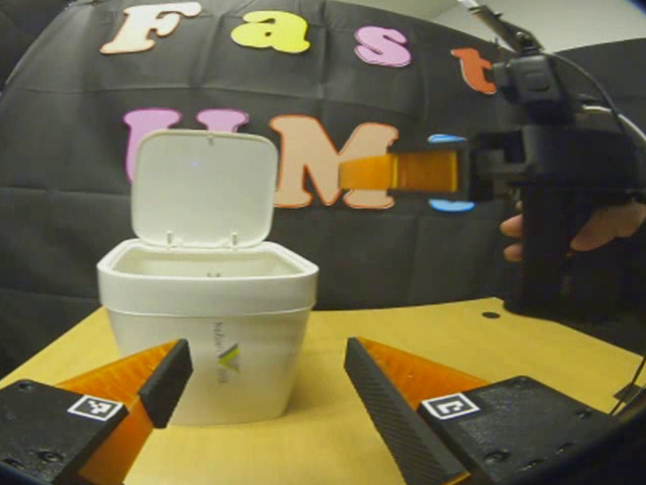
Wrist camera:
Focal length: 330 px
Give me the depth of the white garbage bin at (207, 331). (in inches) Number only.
10.6

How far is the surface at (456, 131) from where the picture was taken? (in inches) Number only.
34.2

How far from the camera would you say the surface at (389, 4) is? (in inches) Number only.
67.8

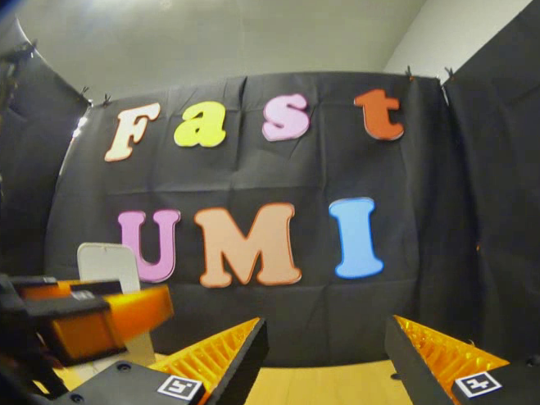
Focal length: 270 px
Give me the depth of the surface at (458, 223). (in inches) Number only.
34.8

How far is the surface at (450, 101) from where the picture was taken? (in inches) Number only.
44.3

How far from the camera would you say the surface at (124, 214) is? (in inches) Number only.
42.9

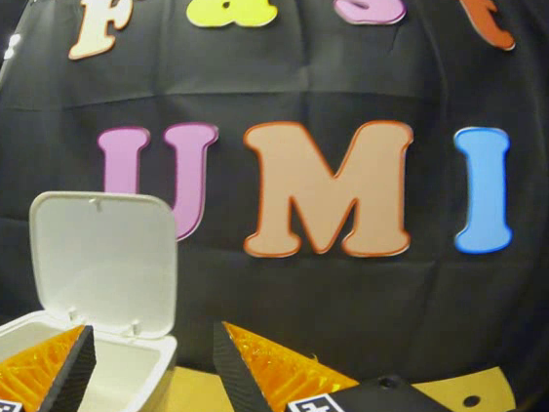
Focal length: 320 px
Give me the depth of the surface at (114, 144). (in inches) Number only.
30.3

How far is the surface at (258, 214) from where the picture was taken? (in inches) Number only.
29.0

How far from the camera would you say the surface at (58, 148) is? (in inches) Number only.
31.0

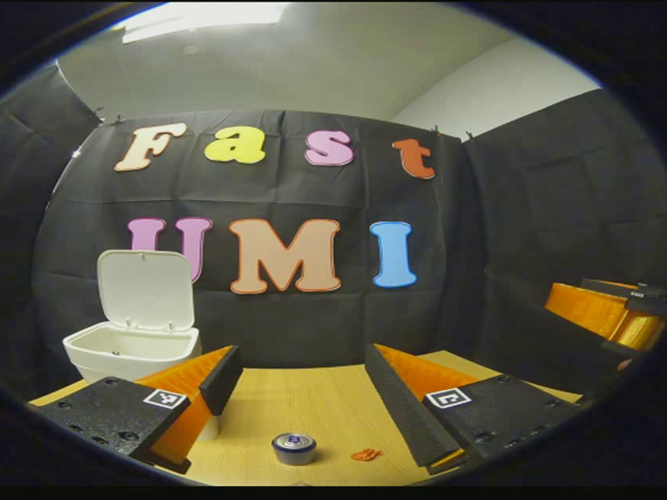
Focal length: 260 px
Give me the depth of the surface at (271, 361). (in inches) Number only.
29.0

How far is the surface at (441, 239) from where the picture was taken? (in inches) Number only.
34.5

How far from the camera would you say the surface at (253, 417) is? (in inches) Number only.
16.9

